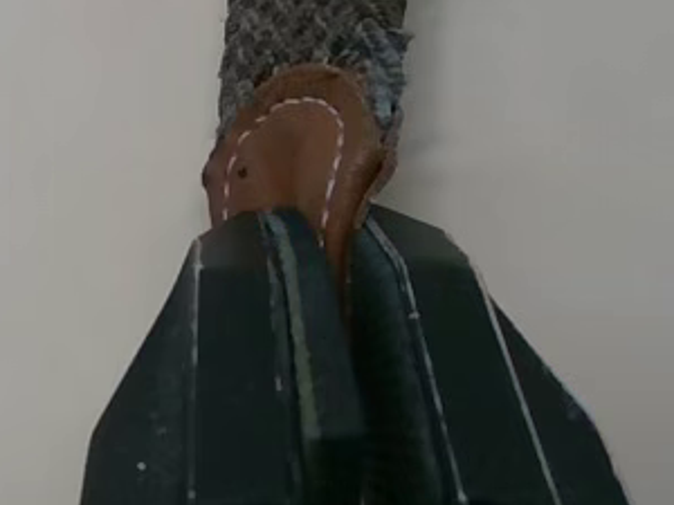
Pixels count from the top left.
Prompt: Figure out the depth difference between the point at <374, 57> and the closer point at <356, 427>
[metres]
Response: Approx. 0.041 m

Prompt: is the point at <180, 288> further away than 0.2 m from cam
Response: No

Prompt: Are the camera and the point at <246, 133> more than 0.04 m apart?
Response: Yes

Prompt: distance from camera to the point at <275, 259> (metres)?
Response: Approx. 0.073 m

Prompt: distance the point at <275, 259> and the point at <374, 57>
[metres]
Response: Approx. 0.039 m

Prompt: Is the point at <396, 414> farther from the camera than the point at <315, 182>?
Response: No

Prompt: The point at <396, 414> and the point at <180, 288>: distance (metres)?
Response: Approx. 0.020 m

